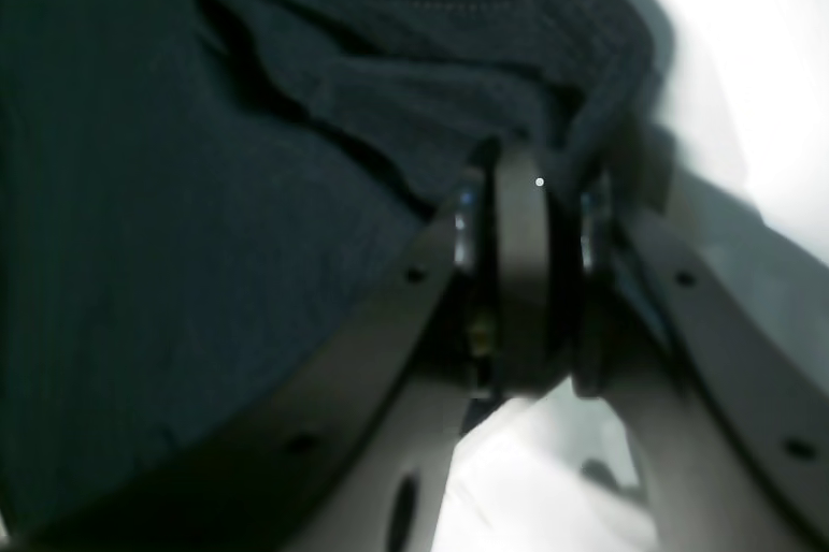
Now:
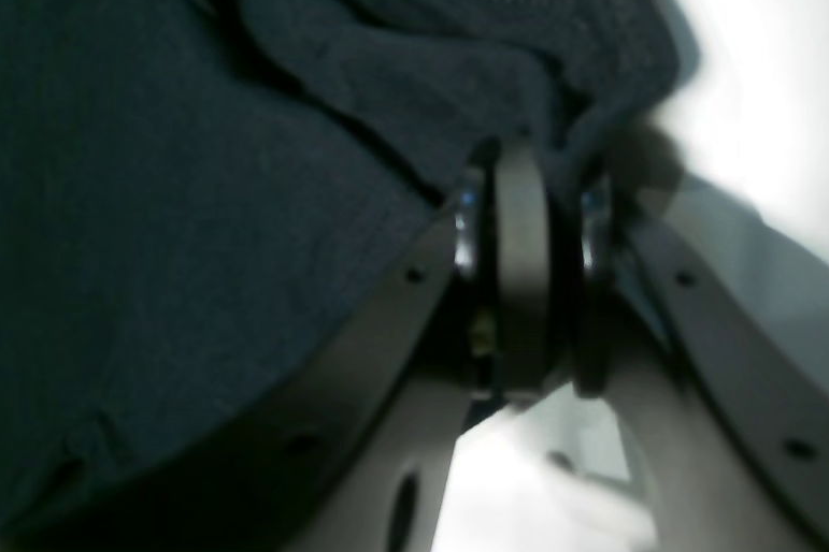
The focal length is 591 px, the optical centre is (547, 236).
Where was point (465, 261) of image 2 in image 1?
on the gripper
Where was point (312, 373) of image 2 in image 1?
on the gripper
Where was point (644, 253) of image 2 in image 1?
on the gripper
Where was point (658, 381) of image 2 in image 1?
on the gripper
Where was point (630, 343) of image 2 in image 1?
on the gripper
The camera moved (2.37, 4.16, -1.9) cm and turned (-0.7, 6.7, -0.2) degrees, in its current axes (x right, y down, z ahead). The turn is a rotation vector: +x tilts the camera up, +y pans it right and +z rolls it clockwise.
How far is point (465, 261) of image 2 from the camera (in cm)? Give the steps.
In image 1: it moves with the camera, so can't triangulate
Depth by eye ≈ 9.0 cm
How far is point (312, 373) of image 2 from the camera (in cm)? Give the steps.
In image 1: it moves with the camera, so can't triangulate
Depth by eye ≈ 6.7 cm
